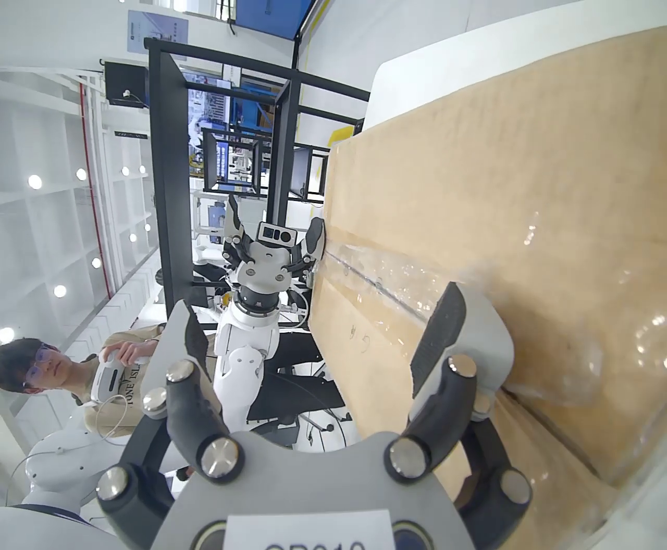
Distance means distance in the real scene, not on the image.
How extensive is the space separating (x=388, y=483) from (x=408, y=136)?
6.17 inches

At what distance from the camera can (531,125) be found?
7.8 centimetres

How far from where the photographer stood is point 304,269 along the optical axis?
33.8cm

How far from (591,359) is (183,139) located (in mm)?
1039

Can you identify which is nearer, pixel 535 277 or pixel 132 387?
pixel 535 277

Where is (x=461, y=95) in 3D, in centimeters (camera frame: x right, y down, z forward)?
(6.0, -7.9, 10.5)

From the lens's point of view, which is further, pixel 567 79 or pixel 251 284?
pixel 251 284

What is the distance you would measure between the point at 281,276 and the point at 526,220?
29.1cm

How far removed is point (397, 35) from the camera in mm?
1404

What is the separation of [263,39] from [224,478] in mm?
4387

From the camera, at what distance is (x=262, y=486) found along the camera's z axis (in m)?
0.054

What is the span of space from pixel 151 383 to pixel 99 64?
467.2 cm

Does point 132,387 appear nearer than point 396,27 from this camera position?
Yes

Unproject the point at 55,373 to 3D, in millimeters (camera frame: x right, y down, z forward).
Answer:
(-858, 312, 749)

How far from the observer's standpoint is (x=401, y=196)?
0.485 ft

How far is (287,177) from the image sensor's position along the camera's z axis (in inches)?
28.83

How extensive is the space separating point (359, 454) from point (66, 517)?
1.791ft

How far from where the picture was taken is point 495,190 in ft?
0.299

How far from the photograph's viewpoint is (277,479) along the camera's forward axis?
5.5cm

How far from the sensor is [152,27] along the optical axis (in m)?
2.735

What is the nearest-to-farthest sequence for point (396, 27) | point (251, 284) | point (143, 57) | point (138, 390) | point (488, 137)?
1. point (488, 137)
2. point (251, 284)
3. point (138, 390)
4. point (396, 27)
5. point (143, 57)

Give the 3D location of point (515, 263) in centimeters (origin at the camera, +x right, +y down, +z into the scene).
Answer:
(6.5, -0.4, 8.4)

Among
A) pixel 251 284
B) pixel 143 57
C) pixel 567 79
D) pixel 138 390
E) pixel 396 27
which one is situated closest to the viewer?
pixel 567 79
